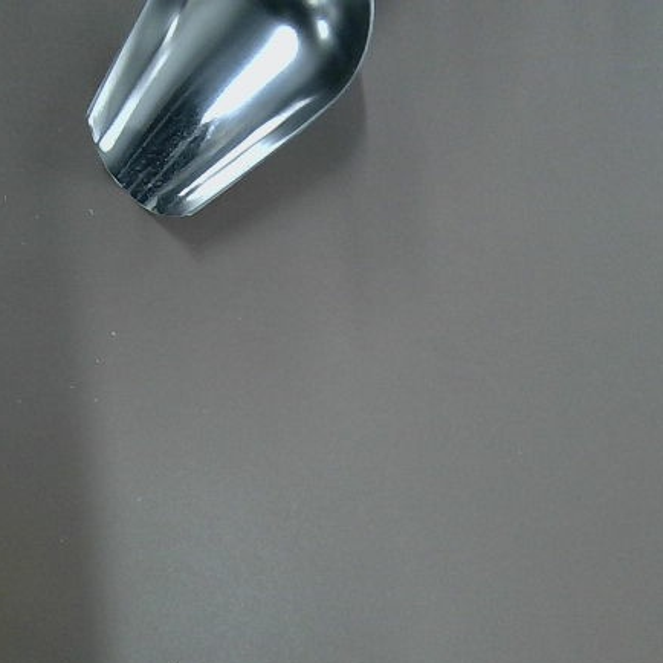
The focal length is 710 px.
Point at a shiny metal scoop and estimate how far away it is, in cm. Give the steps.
Pixel: (214, 83)
Edges: (90, 107), (326, 107)
Apparent size = 326 − 90 = 236 px
True size ≈ 11.3 cm
Depth = focal length × true size ÷ apparent size = 710 × 11.3 ÷ 236 = 34.0 cm
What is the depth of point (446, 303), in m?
0.359
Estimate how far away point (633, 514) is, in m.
0.366
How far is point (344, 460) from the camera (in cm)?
36.5
